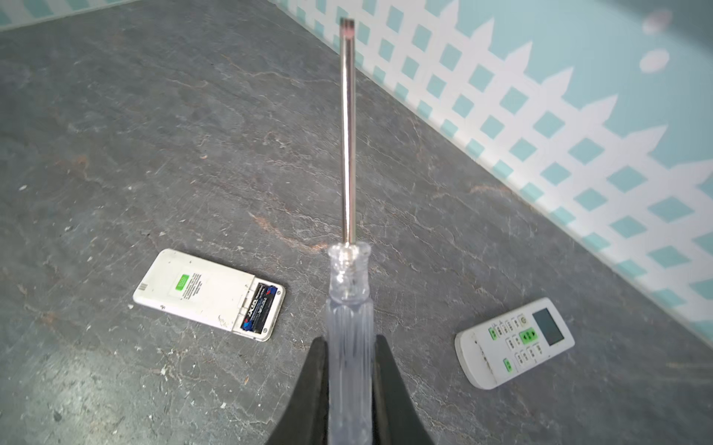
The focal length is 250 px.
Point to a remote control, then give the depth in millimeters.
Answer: (208, 295), 257 mm
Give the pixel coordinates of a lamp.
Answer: I can't see the lamp here.
